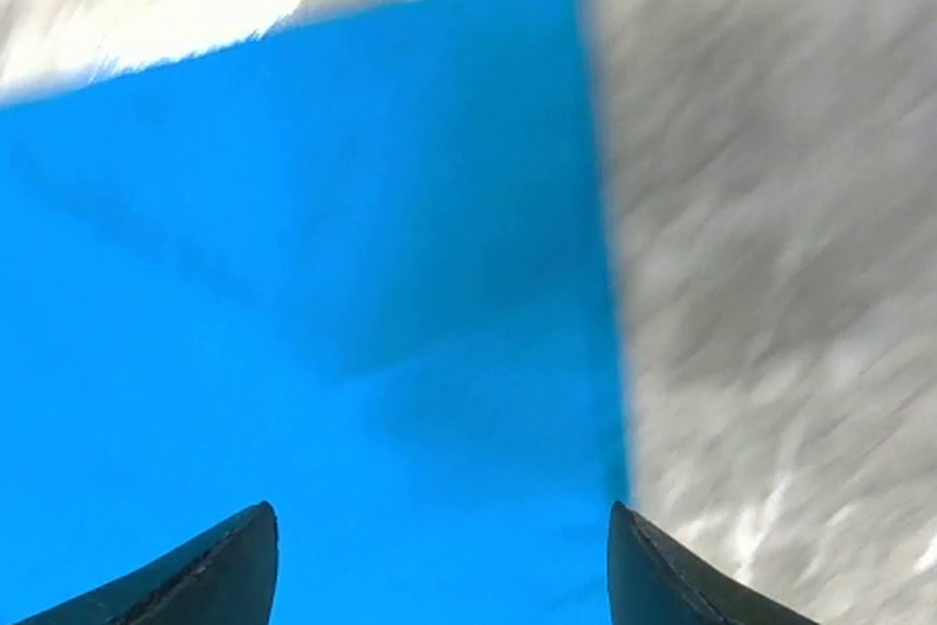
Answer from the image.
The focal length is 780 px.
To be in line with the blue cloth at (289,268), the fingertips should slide 3 cm left.
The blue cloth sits 16 cm from the camera.
